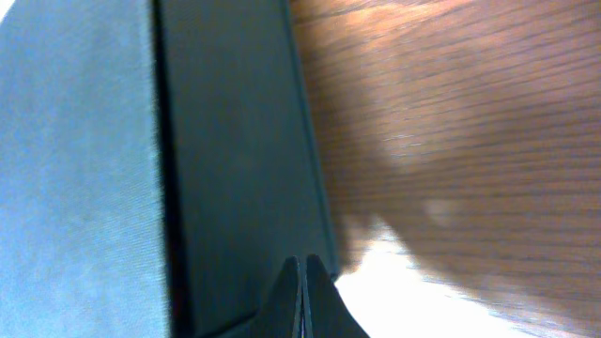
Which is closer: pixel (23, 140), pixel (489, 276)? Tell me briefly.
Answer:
Going with pixel (489, 276).
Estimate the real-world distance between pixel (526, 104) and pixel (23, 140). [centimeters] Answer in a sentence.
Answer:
It's about 20.7 centimetres.
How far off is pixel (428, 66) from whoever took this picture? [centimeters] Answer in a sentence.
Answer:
The depth is 12.7 centimetres.
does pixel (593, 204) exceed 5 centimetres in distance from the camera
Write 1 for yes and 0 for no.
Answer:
1
